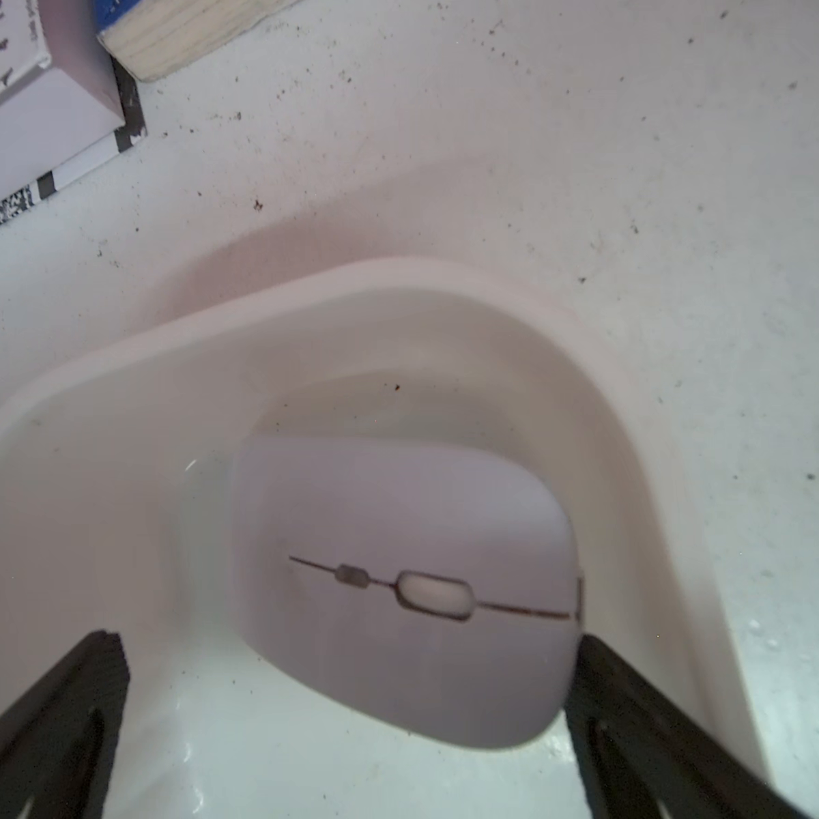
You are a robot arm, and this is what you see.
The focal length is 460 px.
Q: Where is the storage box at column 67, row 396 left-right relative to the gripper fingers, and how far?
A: Left by 6.9 cm
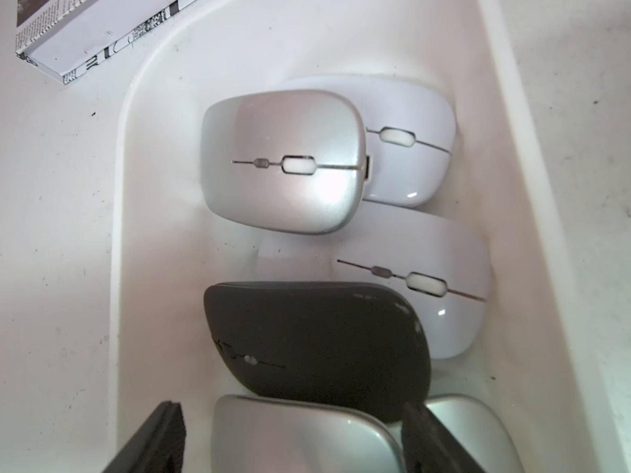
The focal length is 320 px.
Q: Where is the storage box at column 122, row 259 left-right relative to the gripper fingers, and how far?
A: Left by 7.9 cm
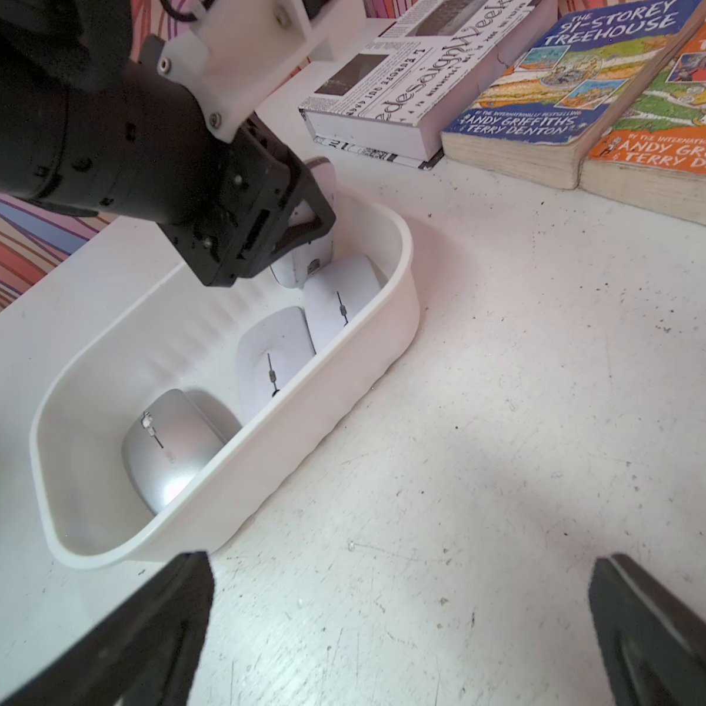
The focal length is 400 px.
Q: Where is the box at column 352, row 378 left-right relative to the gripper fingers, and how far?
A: Left by 3.6 cm
